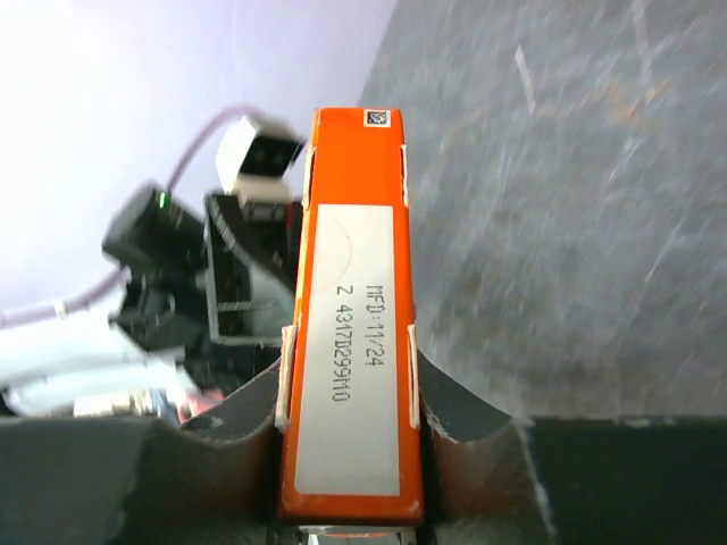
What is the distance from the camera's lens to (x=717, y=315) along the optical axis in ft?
0.588

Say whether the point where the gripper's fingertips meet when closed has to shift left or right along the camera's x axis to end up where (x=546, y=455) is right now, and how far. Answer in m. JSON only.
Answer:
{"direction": "right", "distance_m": 0.020}

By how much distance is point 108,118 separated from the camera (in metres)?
0.647

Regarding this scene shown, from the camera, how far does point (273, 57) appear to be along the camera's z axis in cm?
66.1

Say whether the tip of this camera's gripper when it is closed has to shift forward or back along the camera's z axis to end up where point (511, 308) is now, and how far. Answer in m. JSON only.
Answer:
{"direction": "forward", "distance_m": 0.134}

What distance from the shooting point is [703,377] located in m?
0.178

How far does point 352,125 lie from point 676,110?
0.195 m

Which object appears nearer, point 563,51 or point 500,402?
point 500,402

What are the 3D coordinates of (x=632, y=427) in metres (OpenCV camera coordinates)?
(0.021, 0.012, 0.033)

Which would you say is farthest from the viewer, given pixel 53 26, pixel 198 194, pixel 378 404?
pixel 198 194

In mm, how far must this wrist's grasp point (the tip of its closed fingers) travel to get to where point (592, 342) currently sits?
144

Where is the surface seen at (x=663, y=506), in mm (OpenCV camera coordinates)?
(21, 16, 30)

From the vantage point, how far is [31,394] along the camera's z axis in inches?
18.14

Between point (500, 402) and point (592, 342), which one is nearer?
point (500, 402)

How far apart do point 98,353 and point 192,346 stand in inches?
3.54

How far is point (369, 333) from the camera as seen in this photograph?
8.1 cm

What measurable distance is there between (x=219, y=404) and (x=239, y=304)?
0.212 m

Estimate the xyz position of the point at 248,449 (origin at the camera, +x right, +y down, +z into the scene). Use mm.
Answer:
(-18, 27, 69)

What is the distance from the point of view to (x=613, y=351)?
215 millimetres

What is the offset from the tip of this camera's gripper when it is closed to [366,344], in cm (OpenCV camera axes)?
(0.3, -0.8, -6.9)

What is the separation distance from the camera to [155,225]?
0.340 meters

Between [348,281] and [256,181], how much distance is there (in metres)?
0.279

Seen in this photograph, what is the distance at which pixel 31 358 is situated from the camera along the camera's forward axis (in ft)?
1.402

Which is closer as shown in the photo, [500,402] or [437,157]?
[500,402]

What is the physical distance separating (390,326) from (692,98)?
0.221 metres

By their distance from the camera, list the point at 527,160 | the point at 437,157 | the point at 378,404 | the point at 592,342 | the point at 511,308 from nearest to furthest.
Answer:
the point at 378,404, the point at 592,342, the point at 511,308, the point at 527,160, the point at 437,157

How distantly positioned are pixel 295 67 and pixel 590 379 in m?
0.621
